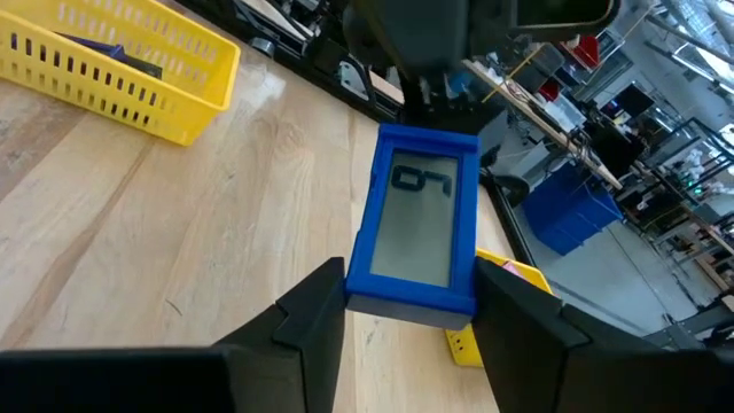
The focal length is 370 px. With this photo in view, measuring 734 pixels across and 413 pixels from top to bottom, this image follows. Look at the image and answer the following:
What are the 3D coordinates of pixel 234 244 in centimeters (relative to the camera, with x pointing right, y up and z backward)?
(-10.0, -2.7, -27.5)

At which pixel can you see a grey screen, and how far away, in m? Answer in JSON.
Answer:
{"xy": [415, 224], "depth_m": 0.106}

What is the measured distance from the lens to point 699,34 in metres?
4.144

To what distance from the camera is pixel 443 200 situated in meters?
0.111

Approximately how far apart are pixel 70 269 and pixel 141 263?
0.114 feet

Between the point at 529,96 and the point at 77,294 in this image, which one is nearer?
the point at 77,294

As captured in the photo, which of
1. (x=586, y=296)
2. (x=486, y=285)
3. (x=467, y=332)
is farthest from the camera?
(x=586, y=296)

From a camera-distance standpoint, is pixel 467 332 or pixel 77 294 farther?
pixel 467 332

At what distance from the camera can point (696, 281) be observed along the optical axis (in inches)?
168.97

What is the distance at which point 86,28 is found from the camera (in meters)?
0.312

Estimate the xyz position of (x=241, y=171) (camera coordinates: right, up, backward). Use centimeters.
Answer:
(-11.3, 3.3, -32.8)

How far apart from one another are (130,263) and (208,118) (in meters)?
0.119

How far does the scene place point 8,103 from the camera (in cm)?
23.9

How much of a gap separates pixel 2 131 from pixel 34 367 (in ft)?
0.917

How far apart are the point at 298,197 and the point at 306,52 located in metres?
0.259

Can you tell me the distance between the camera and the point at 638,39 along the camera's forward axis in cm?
455.3

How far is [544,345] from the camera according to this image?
6.4 centimetres

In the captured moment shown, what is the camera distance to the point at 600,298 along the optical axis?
3.024 metres
